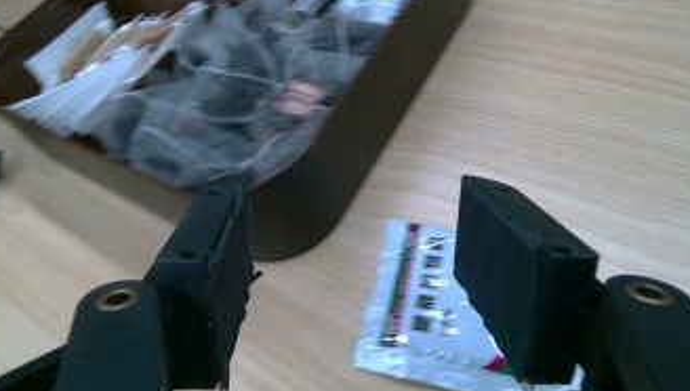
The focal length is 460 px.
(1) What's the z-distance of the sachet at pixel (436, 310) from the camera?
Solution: 20.0 cm.
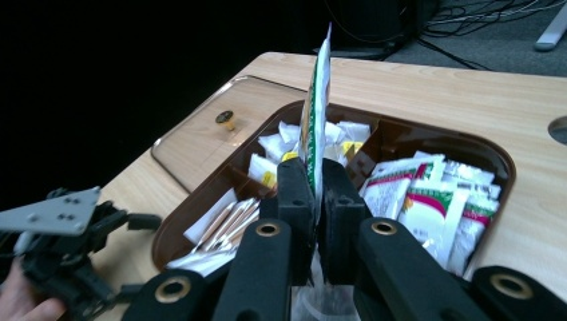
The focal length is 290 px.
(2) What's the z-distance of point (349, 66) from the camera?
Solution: 50.2 cm.
